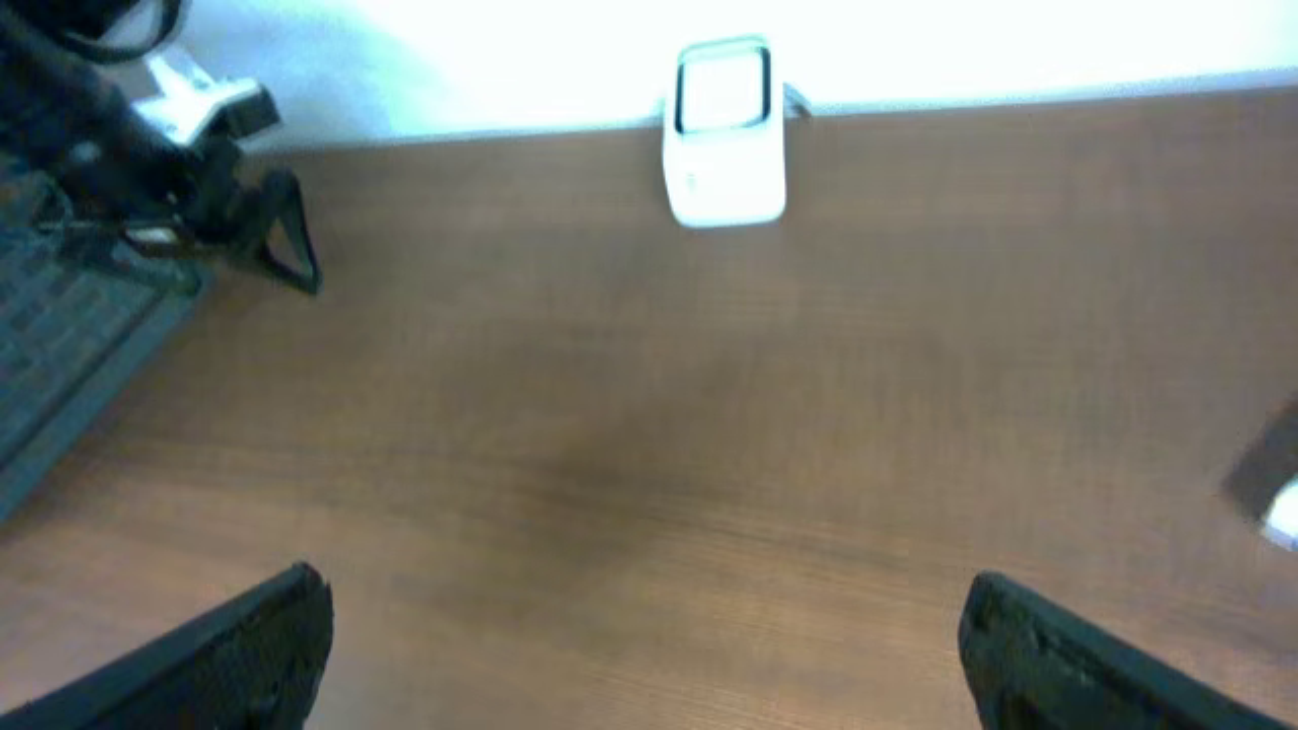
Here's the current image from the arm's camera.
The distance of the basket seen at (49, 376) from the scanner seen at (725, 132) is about 58.0 cm.
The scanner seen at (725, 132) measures 9.0 cm across.
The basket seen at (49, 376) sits 53.5 cm from the camera.
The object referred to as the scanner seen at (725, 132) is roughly 14.7 cm long.
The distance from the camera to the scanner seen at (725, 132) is 49.0 cm.
